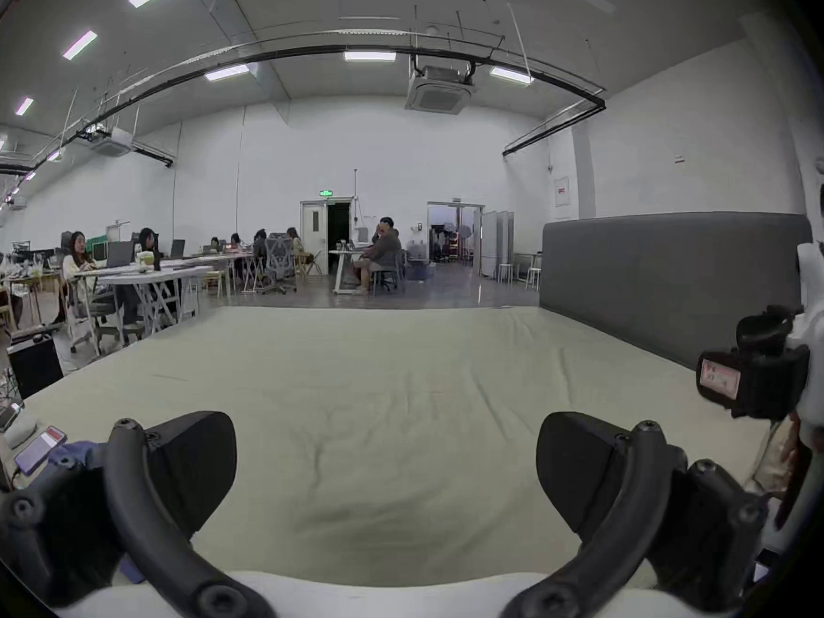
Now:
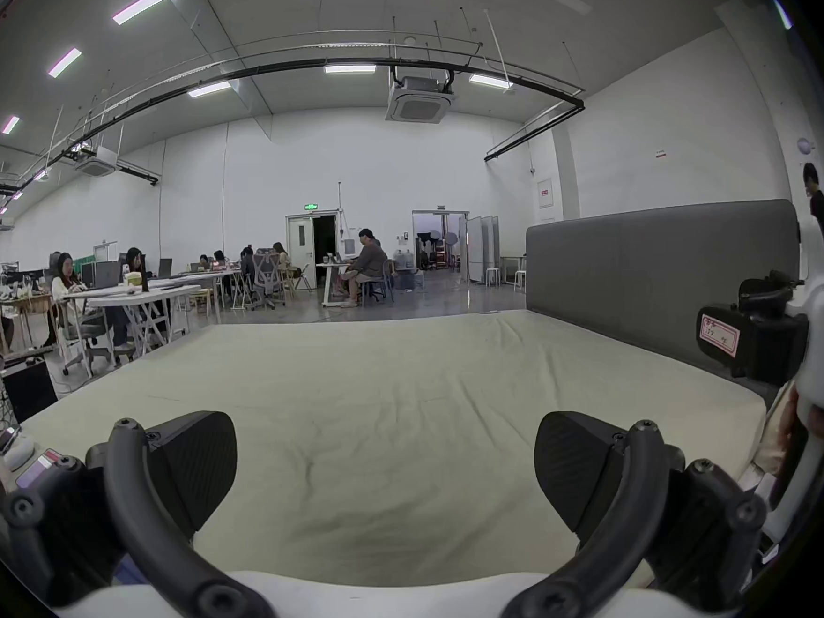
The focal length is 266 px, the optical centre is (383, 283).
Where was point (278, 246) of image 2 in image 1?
[291, 231]
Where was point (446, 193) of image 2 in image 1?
[462, 186]
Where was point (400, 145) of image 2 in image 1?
[418, 136]
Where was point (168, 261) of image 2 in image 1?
[181, 242]
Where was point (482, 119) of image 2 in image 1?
[501, 113]
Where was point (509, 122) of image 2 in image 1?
[529, 117]
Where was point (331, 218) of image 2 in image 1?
[346, 205]
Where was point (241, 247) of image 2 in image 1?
[255, 231]
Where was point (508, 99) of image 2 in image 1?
[529, 94]
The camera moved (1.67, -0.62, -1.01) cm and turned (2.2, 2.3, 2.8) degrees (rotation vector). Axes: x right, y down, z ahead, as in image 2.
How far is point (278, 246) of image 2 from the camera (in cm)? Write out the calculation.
In image 1: (291, 231)
Lens distortion: small
With the camera's turn undone = (291, 231) rotated by (-2.2, -2.3, -2.8) degrees = (277, 246)
Disparity in x = 277 - 278 = -1 px, too small to triangulate
Depth by eye: about 564.5 cm
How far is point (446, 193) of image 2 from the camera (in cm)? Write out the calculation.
In image 1: (462, 186)
Lens distortion: small
With the camera's turn undone = (462, 186) rotated by (-2.2, -2.3, -2.8) degrees = (445, 195)
Disparity in y = 195 - 193 = 2 px, too small to triangulate
Depth by eye: about 733.9 cm
